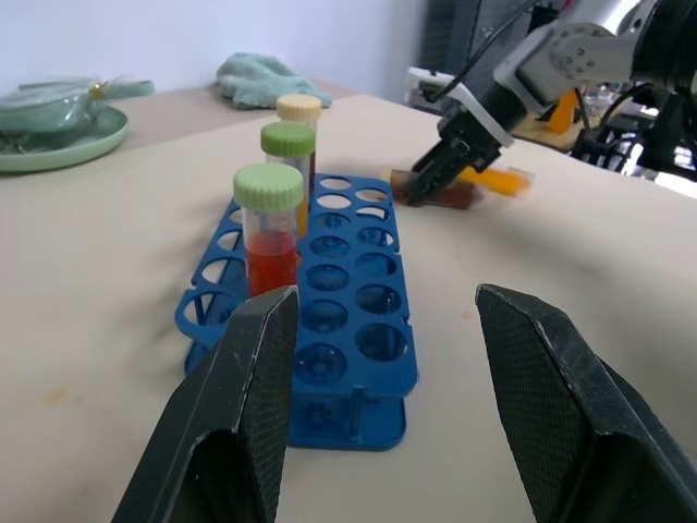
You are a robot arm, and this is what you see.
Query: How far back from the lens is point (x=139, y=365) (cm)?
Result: 25.2 centimeters
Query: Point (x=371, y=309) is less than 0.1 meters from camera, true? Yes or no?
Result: No
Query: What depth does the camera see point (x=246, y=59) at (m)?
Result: 0.691 meters
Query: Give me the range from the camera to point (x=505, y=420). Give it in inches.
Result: 3.5 inches
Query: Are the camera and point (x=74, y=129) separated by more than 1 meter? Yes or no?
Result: No
